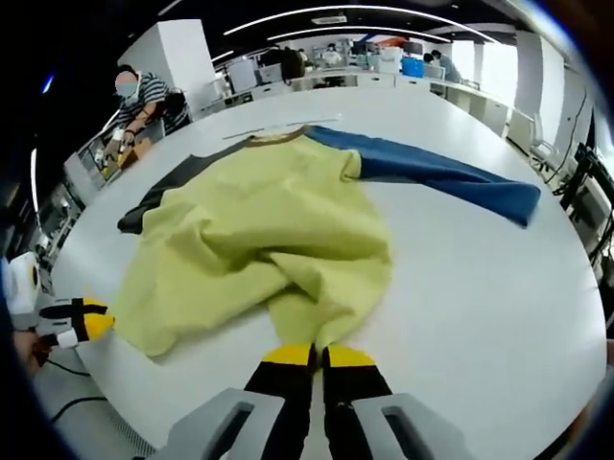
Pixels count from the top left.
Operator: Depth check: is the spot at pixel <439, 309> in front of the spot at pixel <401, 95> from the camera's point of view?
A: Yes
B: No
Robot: A: Yes
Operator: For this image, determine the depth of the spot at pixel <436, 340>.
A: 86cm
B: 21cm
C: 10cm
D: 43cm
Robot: C: 10cm
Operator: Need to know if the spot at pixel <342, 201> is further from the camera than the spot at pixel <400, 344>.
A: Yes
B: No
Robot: A: Yes
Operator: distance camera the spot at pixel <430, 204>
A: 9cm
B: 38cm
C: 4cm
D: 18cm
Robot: D: 18cm
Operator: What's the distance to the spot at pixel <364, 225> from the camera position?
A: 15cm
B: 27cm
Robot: A: 15cm
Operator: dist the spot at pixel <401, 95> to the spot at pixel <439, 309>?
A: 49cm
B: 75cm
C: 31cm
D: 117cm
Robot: B: 75cm
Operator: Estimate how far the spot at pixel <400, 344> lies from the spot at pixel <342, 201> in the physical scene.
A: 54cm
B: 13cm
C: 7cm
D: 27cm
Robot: B: 13cm
